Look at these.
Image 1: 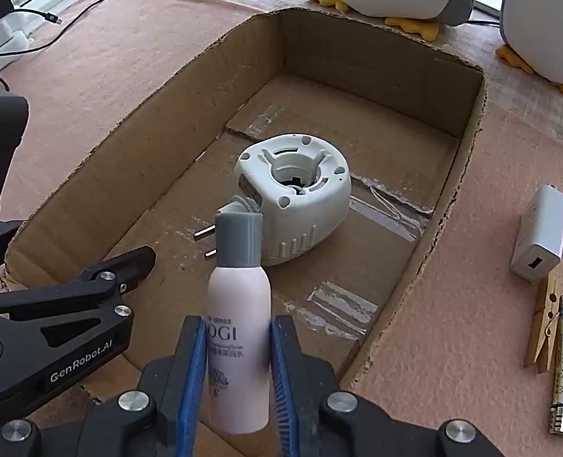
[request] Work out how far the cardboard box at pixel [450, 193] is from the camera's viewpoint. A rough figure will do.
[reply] I'd say 172 mm.
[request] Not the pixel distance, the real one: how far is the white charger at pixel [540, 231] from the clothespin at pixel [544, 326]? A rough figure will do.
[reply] My estimate is 53 mm.
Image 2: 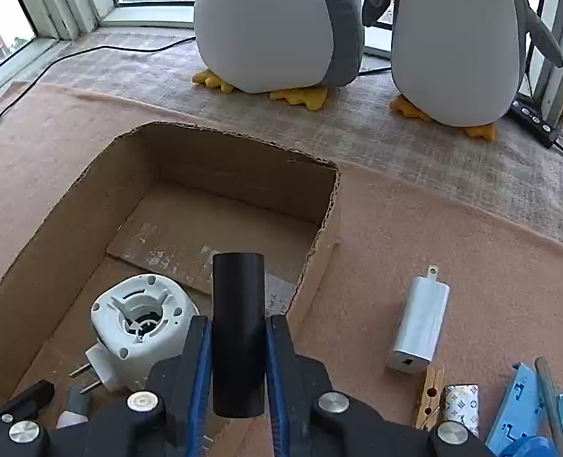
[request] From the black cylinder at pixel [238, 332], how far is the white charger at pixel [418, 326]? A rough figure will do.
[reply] That's roughly 125 mm.
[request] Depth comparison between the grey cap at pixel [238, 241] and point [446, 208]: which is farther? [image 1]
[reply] I think point [446, 208].
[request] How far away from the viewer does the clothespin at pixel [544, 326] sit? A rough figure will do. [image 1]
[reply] Looks like 178 mm.
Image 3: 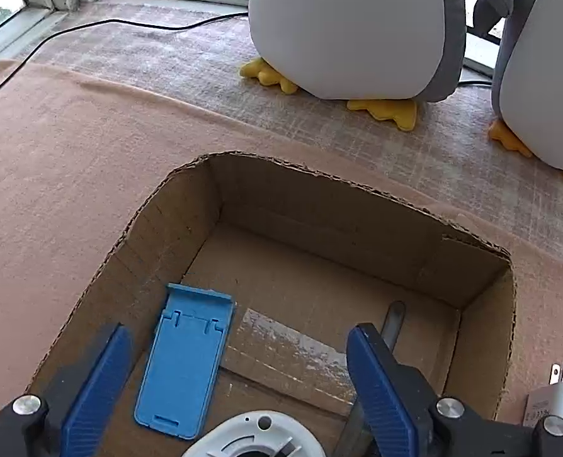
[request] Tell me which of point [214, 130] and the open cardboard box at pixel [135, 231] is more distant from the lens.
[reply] It's point [214, 130].
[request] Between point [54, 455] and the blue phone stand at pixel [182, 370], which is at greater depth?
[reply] My answer is the blue phone stand at pixel [182, 370].
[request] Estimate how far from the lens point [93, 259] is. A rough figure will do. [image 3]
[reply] That's 229 mm.
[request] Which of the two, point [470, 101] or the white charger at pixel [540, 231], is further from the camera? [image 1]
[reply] Point [470, 101] is the more distant one.
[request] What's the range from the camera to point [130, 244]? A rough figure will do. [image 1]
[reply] Looks like 227 mm.
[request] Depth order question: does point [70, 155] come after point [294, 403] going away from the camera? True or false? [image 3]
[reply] true
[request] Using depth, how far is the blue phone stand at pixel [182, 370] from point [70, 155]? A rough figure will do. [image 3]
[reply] Roughly 204 mm.
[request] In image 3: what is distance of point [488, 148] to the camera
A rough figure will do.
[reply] I'd estimate 275 mm.
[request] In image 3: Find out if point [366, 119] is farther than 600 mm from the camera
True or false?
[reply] false
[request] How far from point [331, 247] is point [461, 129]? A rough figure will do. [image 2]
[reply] Best guess: 192 mm.
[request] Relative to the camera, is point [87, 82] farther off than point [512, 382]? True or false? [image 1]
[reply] true
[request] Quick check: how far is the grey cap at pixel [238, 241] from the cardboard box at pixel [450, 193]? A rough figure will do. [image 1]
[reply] 110 mm or so.
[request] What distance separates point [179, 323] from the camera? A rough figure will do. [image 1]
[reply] Looks like 200 mm.
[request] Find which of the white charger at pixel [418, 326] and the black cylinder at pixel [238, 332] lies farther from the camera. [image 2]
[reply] Looks like the white charger.
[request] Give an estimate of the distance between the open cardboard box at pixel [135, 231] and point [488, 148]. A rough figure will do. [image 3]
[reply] They're about 264 mm apart.
